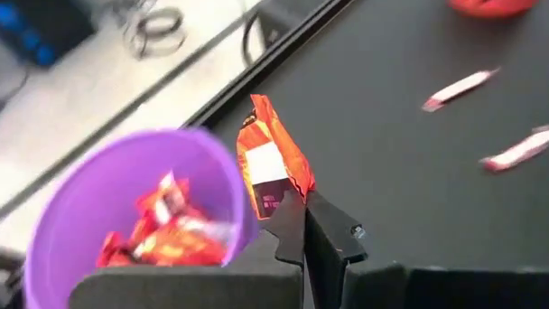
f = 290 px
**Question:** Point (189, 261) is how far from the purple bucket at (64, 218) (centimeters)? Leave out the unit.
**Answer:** 9.6

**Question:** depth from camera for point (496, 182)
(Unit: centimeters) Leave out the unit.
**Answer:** 28.6

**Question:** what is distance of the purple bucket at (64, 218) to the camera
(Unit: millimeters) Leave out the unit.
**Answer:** 211

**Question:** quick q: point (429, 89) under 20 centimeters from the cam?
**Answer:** no

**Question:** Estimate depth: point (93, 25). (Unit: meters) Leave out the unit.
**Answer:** 2.002

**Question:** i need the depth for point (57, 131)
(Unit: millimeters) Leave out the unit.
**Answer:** 1579

